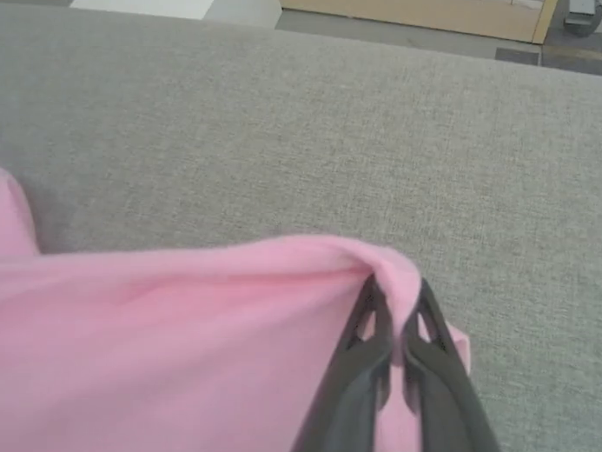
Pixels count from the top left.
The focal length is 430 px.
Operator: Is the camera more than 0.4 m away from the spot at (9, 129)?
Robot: No.
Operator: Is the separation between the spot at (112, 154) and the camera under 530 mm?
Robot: Yes.
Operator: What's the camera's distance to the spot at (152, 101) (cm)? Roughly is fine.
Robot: Roughly 25 cm.
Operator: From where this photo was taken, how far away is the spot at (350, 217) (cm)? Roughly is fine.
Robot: Roughly 19 cm.
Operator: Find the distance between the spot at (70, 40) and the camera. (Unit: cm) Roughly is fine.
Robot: Roughly 29 cm.
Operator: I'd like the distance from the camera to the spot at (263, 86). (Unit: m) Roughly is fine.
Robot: Roughly 0.24 m.
